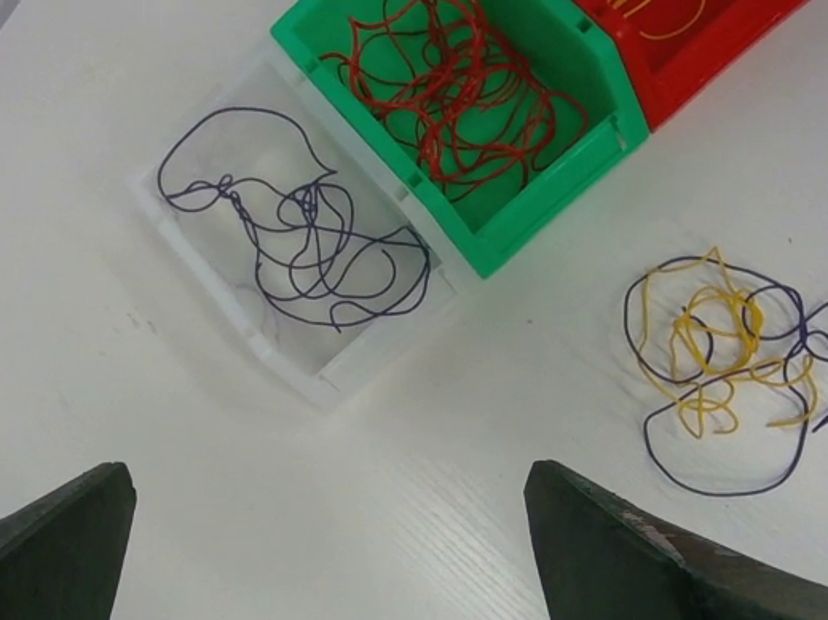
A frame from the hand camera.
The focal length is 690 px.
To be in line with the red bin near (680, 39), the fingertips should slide 20.4 cm right.
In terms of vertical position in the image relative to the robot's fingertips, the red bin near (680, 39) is further up.
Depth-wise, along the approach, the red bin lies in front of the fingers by 32.5 cm.
